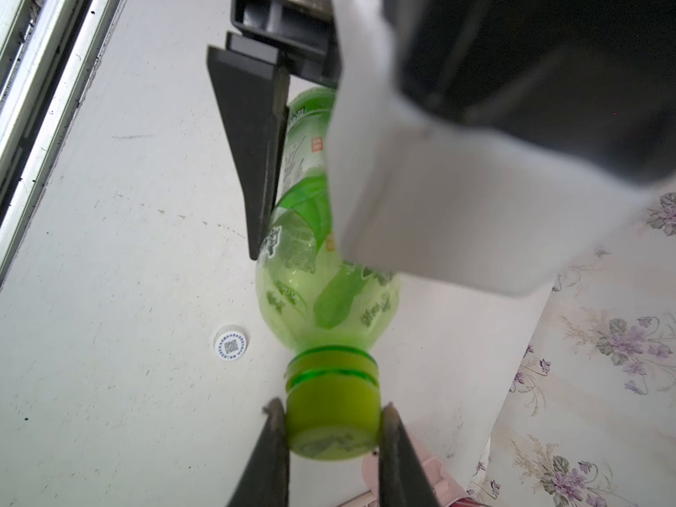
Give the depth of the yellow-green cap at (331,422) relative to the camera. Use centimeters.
About 8.3 centimeters.
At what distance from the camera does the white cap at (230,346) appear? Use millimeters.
About 305 millimeters.
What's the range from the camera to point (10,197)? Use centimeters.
About 21.1 centimeters.
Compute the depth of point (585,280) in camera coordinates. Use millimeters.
About 565 millimeters.
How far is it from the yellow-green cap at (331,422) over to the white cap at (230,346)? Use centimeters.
About 25.0 centimeters.
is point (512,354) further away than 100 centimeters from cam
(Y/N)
N.
